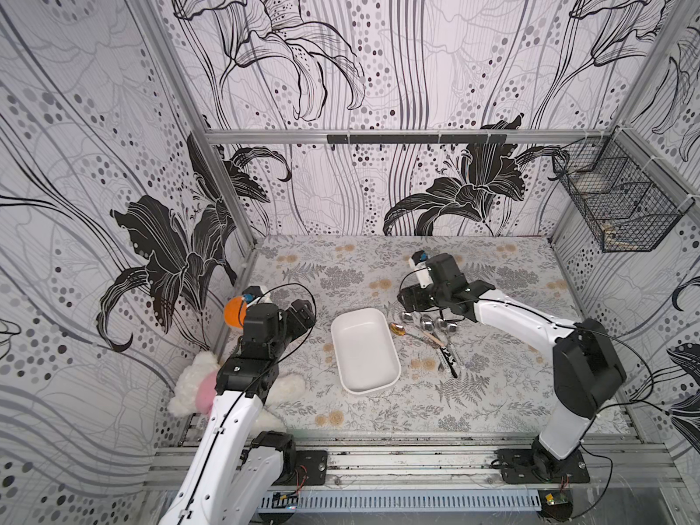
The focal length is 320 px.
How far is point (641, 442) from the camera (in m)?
0.81
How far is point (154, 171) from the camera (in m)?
0.75
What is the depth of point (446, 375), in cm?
89.7
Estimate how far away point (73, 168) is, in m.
0.56
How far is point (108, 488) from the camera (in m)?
0.65
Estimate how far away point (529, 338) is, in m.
0.54
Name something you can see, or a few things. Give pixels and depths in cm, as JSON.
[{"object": "white rectangular storage box", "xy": [366, 351], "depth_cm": 94.0}, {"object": "black bar on rail", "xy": [332, 139], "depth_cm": 92.4}, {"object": "black wire basket", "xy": [619, 190], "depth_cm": 91.1}, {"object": "white slotted cable duct", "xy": [473, 498], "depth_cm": 71.6}, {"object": "white pink plush toy", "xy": [198, 385], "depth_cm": 77.8}]
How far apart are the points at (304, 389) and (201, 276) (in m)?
0.46
